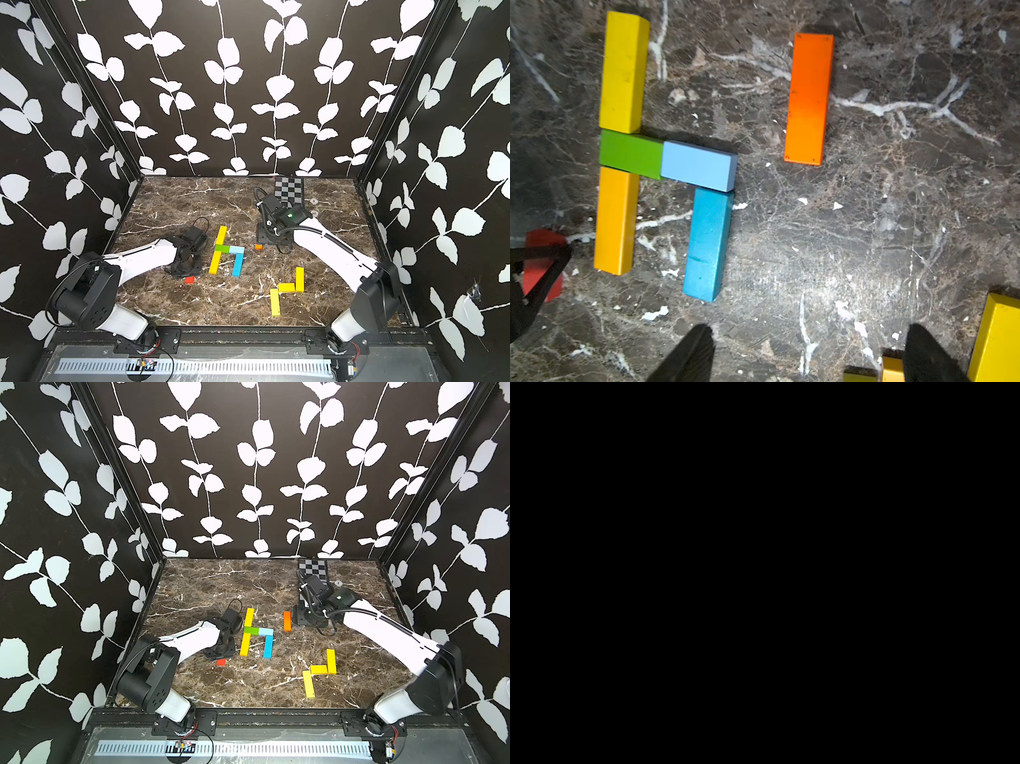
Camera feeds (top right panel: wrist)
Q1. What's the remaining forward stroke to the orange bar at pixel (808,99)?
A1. That'd be 15.6 centimetres.

